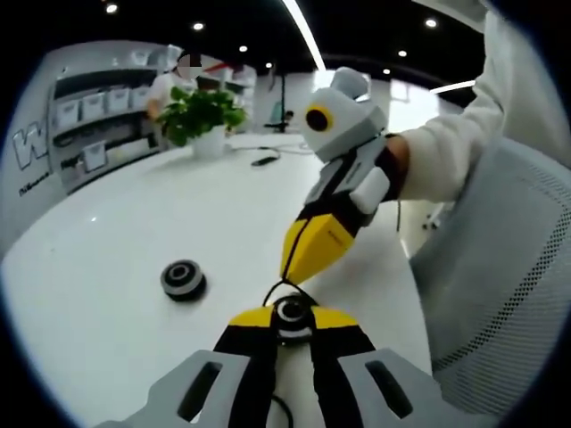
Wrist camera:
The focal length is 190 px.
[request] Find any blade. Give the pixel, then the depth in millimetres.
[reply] blade not visible
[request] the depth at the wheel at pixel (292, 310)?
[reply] 120 millimeters
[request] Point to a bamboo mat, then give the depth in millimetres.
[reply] no bamboo mat in view
